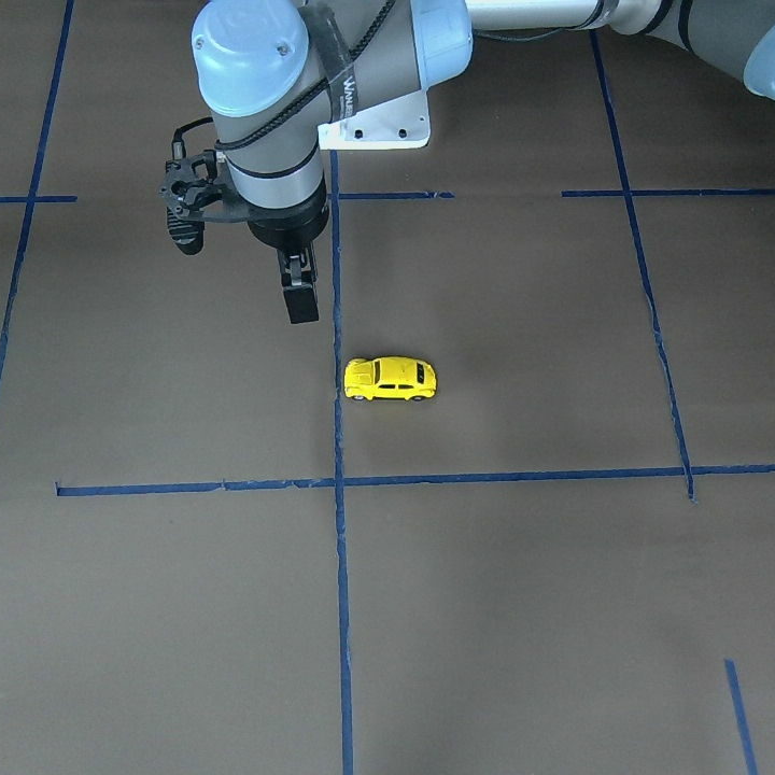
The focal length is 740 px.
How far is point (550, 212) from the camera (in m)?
1.005
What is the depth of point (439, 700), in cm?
74.6
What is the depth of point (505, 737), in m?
0.734
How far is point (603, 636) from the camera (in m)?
0.780
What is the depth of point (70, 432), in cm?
84.5
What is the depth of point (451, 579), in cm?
79.6
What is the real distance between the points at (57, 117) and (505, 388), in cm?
71.9
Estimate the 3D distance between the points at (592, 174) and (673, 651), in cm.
62.5
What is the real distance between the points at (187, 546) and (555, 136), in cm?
74.5
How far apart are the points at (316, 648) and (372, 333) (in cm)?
37.2
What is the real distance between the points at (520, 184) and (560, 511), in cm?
45.7
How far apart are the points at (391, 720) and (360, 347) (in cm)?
41.7
